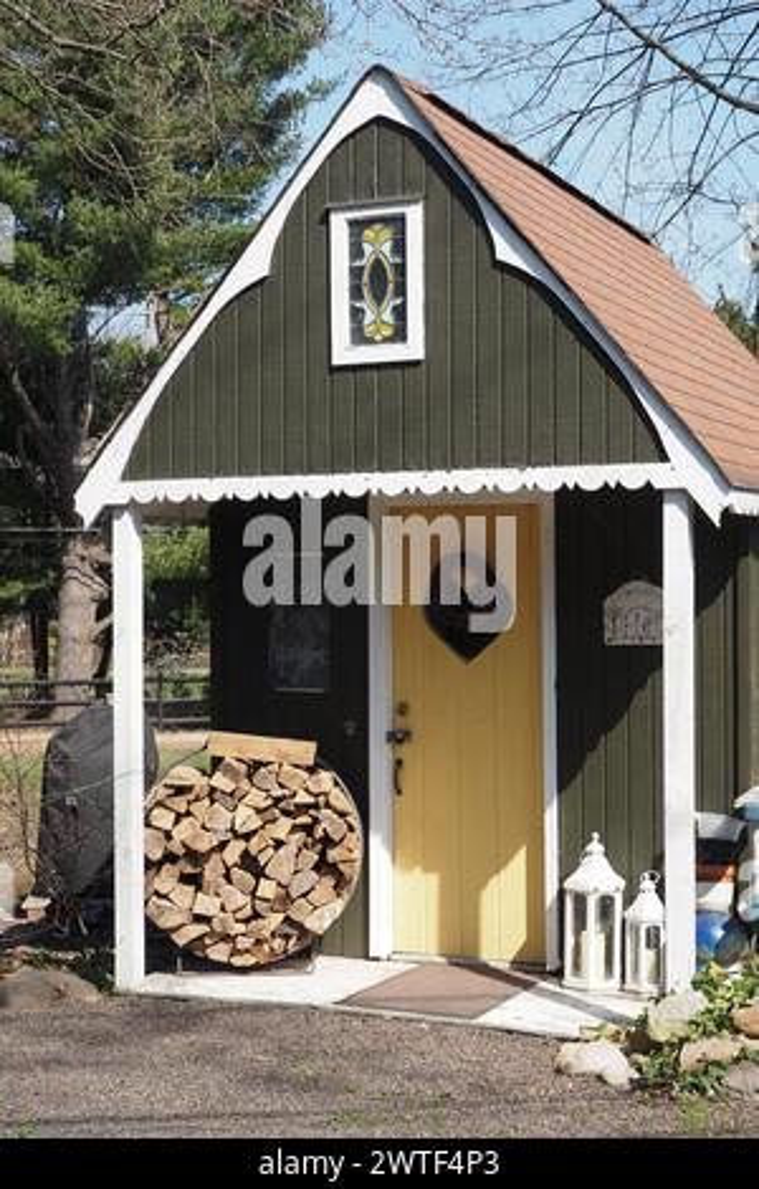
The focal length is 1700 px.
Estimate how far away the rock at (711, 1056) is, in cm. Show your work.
Endpoints: (679, 1056), (744, 1047)
Physical size ≈ 27.3 cm
Apparent size = √((744 − 679)² + (1056 − 1047)²) = 66 px
Depth = focal length × physical size / apparent size = 1700 × 27.3 / 66 = 703.2 cm
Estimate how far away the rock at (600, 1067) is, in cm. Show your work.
Endpoints: (556, 1053), (636, 1075)
Physical size ≈ 35.4 cm
Apparent size = √((636 − 556)² + (1075 − 1053)²) = 83 px
Depth = focal length × physical size / apparent size = 1700 × 35.4 / 83 = 725.1 cm
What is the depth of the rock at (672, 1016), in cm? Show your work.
Endpoints: (645, 1033), (706, 998)
Physical size ≈ 30.3 cm
Apparent size = √((706 − 645)² + (1033 − 998)²) = 70 px
Depth = focal length × physical size / apparent size = 1700 × 30.3 / 70 = 735.9 cm
